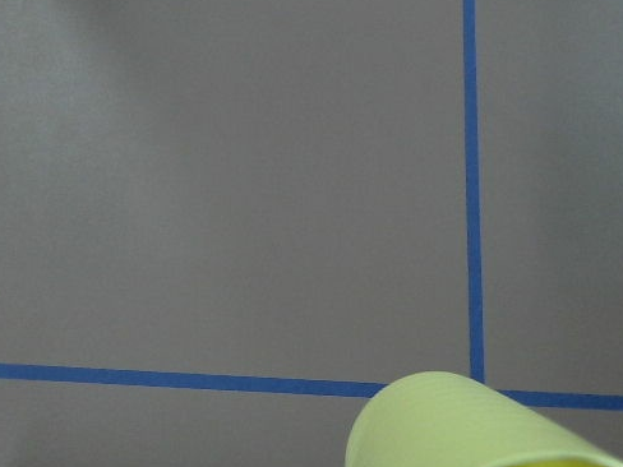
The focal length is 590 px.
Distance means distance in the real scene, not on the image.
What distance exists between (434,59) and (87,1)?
0.281 meters

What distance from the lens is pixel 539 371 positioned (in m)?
0.415

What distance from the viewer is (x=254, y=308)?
0.422 m

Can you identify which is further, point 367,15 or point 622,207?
point 367,15

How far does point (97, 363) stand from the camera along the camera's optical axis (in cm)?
41.2

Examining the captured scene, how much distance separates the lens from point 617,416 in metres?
0.409

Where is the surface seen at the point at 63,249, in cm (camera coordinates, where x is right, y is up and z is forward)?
(-17.9, -1.1, 42.9)

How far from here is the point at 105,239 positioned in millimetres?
431

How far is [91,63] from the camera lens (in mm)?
461

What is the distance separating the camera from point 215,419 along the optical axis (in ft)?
1.331

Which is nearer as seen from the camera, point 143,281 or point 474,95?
point 143,281

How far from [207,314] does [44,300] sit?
116 millimetres

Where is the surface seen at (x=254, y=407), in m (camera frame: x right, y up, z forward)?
(-0.039, -0.119, 0.407)

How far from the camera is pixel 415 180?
17.46 inches

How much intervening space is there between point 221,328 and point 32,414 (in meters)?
0.138

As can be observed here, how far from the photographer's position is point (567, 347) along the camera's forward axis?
0.419 meters

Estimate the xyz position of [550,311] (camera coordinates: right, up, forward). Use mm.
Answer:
(170, -56, 424)

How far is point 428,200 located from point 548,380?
0.494 ft

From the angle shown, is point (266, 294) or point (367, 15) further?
point (367, 15)

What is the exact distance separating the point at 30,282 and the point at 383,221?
25.7 cm

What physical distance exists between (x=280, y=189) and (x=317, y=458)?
0.622ft
